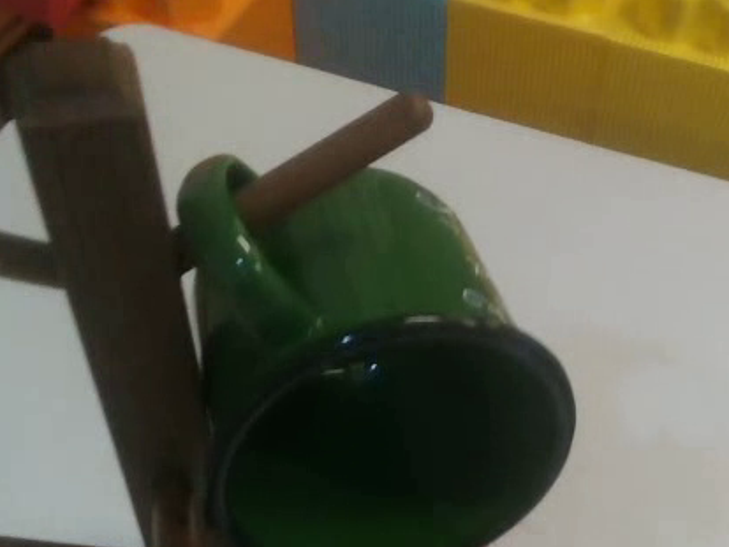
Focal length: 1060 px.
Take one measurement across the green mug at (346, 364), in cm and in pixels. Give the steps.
Physical span: about 8.1 cm
Opposite edges: (204, 379), (540, 345)
Span in the image = sqrt((540 - 204)^2 + (379 - 345)^2) = 338 px
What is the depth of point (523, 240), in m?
0.63
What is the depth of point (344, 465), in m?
0.30
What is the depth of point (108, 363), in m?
0.24
